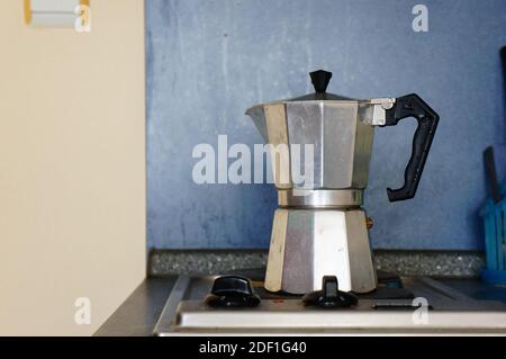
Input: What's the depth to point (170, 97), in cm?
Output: 119.4 cm
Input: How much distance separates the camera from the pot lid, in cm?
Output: 101.4 cm
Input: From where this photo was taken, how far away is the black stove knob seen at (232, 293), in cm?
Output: 89.0 cm
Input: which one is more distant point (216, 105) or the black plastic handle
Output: point (216, 105)
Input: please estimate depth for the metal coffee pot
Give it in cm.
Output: 98.5 cm
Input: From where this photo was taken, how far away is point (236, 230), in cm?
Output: 119.0 cm
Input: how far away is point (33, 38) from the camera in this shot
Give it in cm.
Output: 119.0 cm
